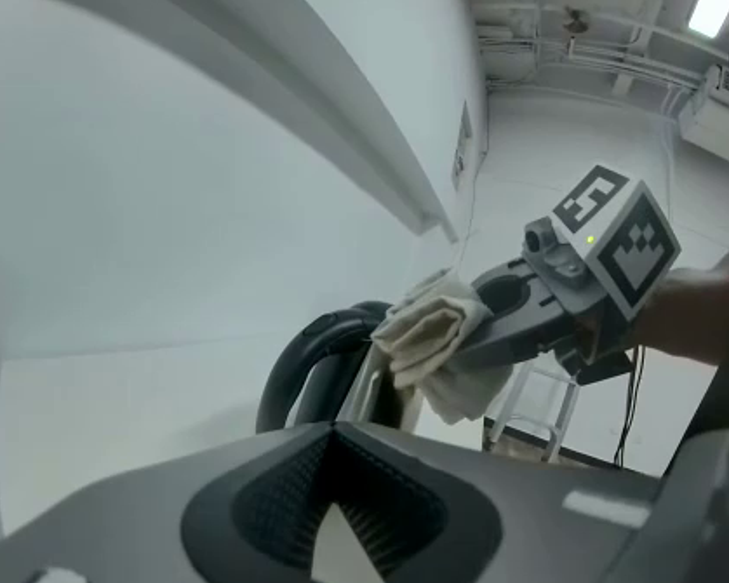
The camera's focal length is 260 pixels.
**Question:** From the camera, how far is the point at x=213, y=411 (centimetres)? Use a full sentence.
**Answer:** Along the camera's viewing axis, the point at x=213, y=411 is 32.5 centimetres out.

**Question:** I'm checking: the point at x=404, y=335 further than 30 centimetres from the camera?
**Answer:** no

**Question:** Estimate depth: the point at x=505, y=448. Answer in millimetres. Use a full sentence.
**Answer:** From the lens, the point at x=505, y=448 is about 1784 millimetres away.

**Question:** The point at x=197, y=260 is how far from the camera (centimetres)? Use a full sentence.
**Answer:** Seen from the camera, the point at x=197, y=260 lies at a depth of 46.5 centimetres.

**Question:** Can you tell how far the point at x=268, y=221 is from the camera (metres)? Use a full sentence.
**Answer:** In camera coordinates, the point at x=268, y=221 has a depth of 0.599 metres.

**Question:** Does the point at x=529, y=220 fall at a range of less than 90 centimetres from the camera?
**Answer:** no

